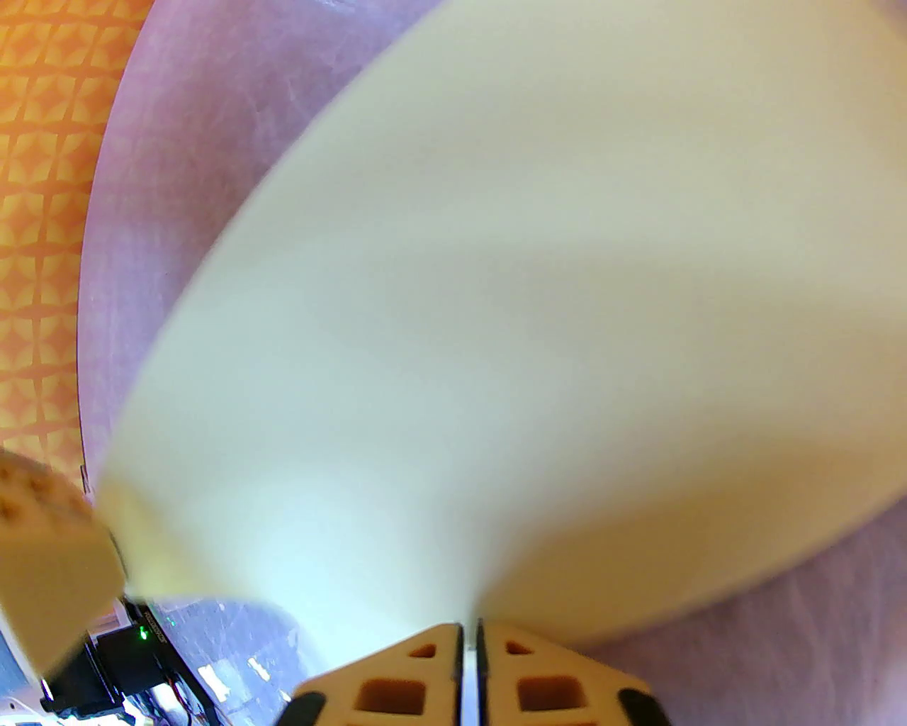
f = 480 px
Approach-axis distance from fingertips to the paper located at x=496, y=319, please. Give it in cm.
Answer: Approx. 2.6cm.
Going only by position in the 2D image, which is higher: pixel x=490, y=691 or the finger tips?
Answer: The finger tips.
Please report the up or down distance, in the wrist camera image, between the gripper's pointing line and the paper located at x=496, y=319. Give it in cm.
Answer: Up 5.6cm.
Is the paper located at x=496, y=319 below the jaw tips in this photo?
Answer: No.
